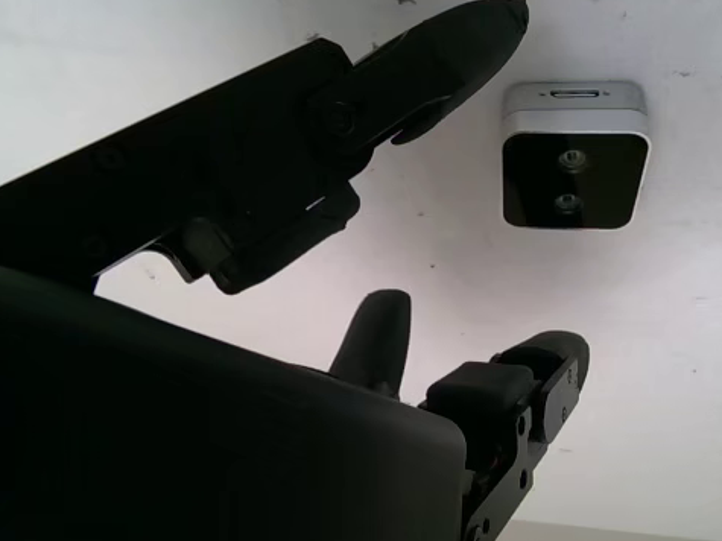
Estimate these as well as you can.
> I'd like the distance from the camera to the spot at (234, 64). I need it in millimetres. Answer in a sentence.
The range from the camera to the spot at (234, 64) is 213 millimetres.
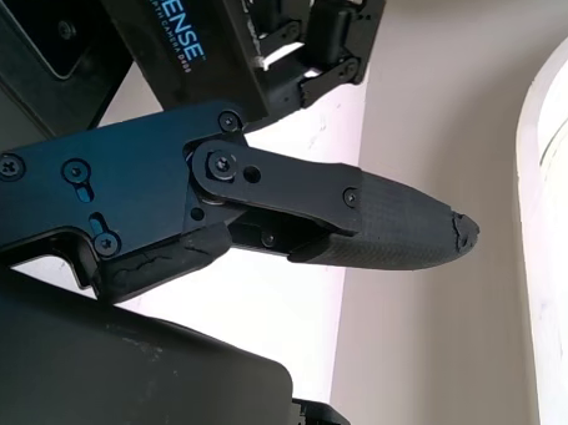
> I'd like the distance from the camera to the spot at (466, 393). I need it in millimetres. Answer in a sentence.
The range from the camera to the spot at (466, 393) is 720 millimetres.
